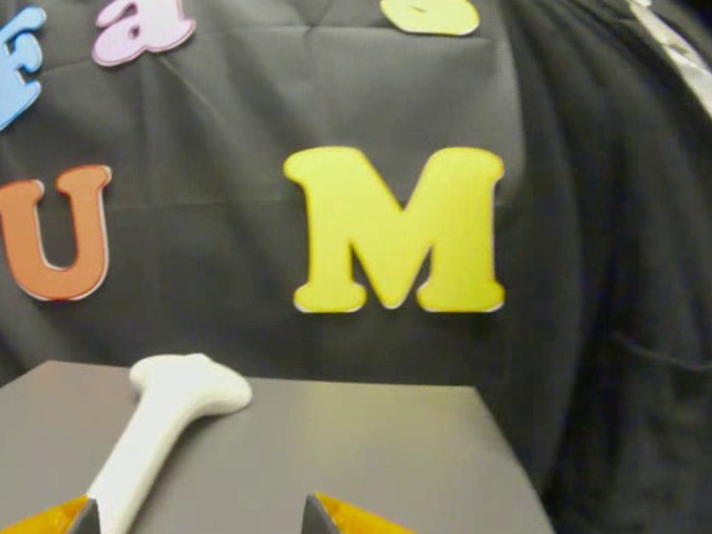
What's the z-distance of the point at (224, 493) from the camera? ~22.9 cm
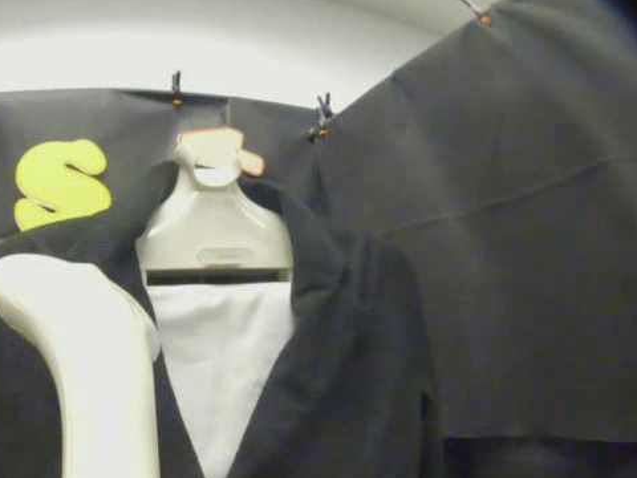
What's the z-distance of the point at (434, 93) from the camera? ~75.3 cm
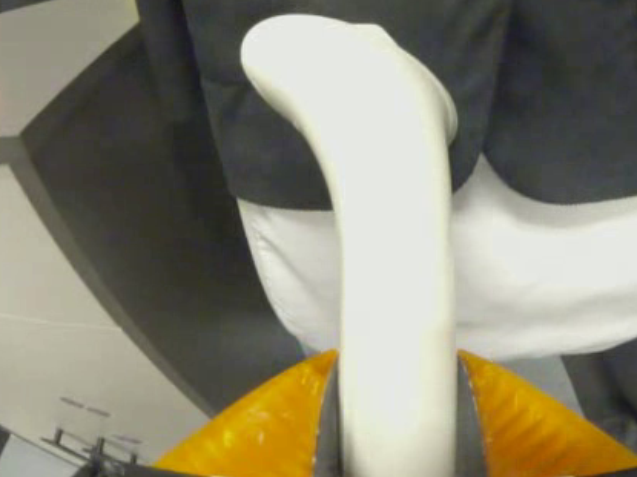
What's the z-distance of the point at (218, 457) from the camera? ~9.5 cm
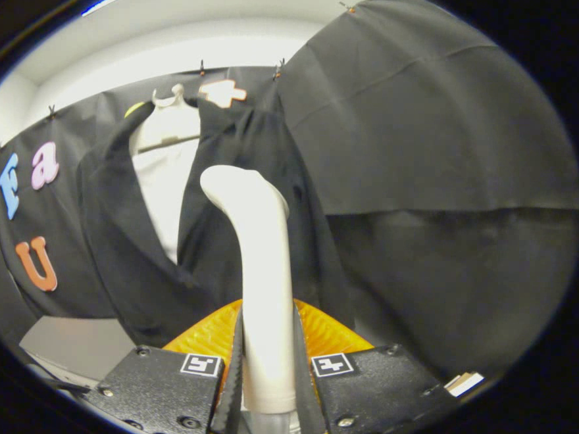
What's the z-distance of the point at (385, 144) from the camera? ~43.2 cm
